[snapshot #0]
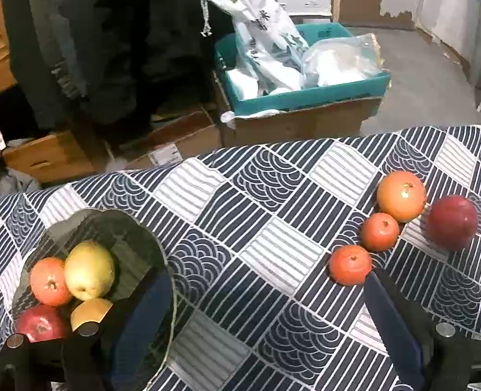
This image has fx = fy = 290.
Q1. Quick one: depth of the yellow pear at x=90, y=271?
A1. It's roughly 27.3 centimeters from the lens.

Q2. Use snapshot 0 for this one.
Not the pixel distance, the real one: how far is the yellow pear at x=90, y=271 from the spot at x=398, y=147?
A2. approx 43.5 centimeters

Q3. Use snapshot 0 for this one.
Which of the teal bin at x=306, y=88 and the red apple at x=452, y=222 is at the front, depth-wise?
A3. The red apple is closest.

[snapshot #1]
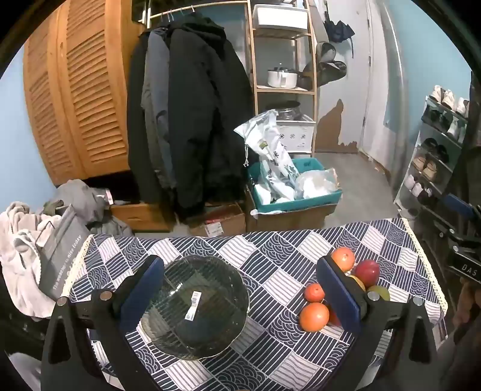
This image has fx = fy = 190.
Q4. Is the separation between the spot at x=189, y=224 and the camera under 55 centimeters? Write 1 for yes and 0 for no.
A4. 0

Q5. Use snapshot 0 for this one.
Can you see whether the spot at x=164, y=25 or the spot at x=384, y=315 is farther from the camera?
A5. I'd go with the spot at x=164, y=25.

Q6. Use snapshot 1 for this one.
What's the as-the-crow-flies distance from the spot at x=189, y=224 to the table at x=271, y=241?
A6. Somewhere around 55.3 centimeters.

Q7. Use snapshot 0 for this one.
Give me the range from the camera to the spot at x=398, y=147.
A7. The camera is 37.1 centimeters from the spot at x=398, y=147.

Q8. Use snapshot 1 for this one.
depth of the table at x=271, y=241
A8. 47.0 centimeters.

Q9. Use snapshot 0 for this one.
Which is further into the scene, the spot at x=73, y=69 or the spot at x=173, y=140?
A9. That's the spot at x=173, y=140.

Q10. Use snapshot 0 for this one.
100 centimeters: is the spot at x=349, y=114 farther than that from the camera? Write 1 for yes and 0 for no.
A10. 0

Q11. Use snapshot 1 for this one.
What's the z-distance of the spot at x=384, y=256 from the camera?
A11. Maybe 40.5 centimeters.

